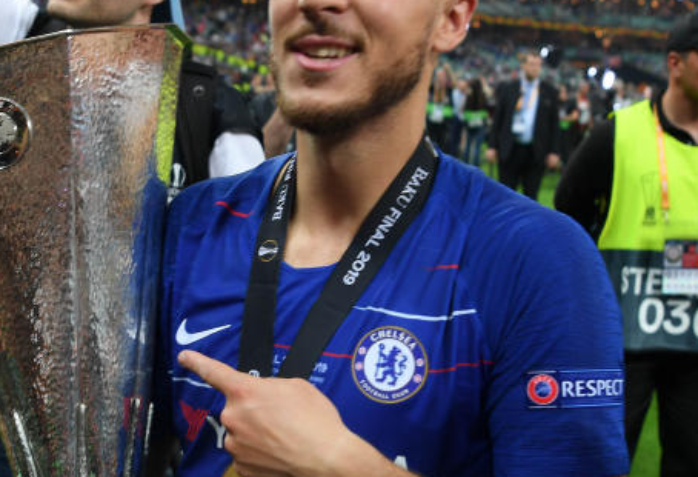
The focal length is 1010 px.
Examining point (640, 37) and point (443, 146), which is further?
point (640, 37)

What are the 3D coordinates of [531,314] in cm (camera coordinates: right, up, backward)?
(21, -9, -117)

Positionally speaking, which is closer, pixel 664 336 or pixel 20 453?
pixel 20 453

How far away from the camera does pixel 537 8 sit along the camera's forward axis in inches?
2472

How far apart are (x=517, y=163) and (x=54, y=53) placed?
11089mm

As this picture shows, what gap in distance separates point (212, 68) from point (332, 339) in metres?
1.18

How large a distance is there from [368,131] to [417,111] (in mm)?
87

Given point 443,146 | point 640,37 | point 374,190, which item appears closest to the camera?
point 374,190

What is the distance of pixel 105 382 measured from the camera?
1.15 m

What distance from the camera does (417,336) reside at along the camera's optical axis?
3.92 feet

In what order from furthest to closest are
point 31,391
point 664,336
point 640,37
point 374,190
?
point 640,37 > point 664,336 > point 374,190 > point 31,391

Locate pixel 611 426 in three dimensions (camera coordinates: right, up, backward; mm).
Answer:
(297, -215, -1155)

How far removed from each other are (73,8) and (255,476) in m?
1.43

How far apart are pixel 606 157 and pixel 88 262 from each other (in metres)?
2.90

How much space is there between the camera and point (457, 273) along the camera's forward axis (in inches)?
48.6

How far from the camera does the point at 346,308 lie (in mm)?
1216

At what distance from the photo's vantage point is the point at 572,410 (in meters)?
1.14

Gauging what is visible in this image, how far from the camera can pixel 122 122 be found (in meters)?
1.15

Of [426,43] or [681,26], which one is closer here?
[426,43]

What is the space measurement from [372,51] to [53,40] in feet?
1.31

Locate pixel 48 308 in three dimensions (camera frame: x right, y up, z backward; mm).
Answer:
(-341, -79, -1125)

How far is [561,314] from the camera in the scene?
1.16m

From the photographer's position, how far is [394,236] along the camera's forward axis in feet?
4.19
